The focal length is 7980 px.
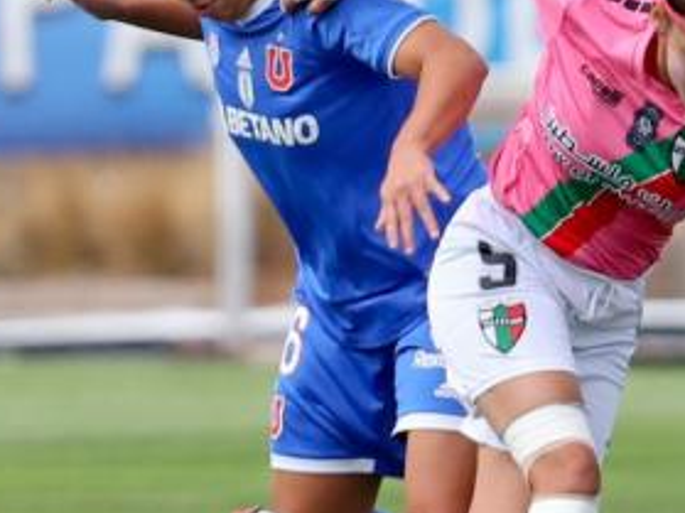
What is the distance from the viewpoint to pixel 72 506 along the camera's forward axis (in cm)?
3301

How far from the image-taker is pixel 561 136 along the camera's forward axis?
16.2m

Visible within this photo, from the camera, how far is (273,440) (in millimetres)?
18261

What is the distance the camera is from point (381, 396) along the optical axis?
1805 centimetres

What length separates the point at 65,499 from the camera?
33.8 metres

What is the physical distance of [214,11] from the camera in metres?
17.5

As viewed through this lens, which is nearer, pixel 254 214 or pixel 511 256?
pixel 511 256

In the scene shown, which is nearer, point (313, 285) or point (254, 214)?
point (313, 285)

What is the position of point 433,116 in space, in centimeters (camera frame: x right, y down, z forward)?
(18, -28, 1620)

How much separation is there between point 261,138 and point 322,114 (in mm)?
254

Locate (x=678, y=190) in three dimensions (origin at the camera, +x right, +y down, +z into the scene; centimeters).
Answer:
(68, -13, 1618)

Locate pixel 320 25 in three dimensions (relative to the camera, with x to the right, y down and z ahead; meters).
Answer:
(-0.05, -0.50, 17.38)

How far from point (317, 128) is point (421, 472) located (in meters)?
0.93

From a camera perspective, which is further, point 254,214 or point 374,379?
point 254,214

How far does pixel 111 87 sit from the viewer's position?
58216mm

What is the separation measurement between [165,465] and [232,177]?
18035mm

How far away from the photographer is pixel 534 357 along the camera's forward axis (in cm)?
1631

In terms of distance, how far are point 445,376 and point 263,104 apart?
887 mm

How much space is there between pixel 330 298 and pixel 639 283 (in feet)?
4.19

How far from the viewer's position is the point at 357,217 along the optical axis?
58.4 feet

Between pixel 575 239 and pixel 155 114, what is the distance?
137 feet
